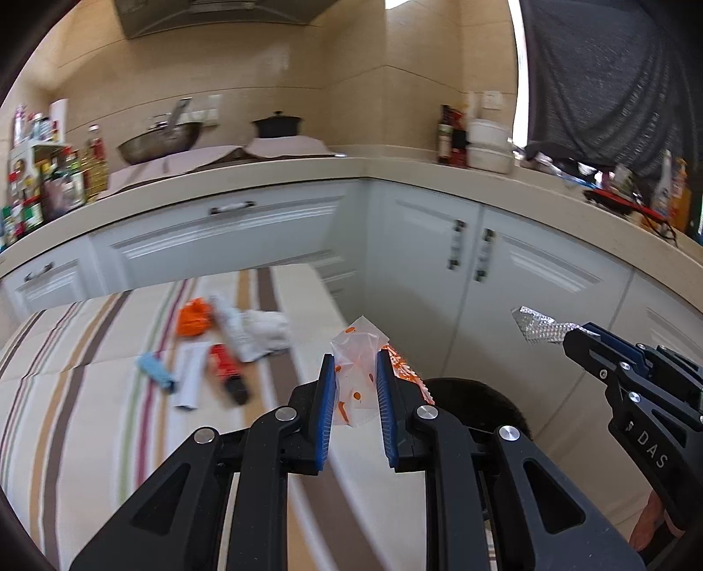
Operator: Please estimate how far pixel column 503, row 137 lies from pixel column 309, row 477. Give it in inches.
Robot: 42 in
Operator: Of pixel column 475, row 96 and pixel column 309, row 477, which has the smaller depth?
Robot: pixel column 309, row 477
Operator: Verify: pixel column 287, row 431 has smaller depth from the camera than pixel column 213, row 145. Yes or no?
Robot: yes
